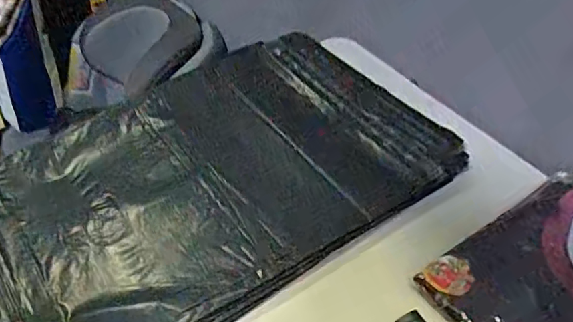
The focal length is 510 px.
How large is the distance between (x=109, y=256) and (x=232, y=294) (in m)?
0.129

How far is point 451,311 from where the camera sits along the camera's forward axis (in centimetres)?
48.3

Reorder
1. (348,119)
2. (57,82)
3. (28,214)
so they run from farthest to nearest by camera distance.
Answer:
(57,82), (348,119), (28,214)

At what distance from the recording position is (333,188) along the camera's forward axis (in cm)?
55.0

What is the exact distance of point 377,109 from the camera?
643 mm

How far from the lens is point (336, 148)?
0.604m

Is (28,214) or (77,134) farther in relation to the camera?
(77,134)

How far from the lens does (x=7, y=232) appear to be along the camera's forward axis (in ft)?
1.557

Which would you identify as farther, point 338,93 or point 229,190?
point 338,93

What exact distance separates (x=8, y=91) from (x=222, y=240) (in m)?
1.019

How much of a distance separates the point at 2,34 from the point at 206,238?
904 millimetres

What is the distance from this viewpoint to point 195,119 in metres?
0.599

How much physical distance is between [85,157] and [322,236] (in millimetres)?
279

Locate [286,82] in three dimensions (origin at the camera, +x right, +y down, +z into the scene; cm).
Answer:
(-0.4, -9.9, 66.4)

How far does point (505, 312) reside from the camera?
0.483 meters

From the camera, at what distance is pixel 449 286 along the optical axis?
1.629 ft

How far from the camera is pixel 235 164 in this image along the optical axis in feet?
1.855

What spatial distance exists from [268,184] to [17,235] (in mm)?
267

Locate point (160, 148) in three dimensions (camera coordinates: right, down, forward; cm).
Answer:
(-14.6, -1.4, 56.8)

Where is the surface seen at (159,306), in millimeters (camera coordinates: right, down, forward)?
(-117, 133, 445)

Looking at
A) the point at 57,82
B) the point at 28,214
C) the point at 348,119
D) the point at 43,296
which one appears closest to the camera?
the point at 43,296

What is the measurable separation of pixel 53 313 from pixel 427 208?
396 millimetres

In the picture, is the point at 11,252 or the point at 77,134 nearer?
the point at 11,252
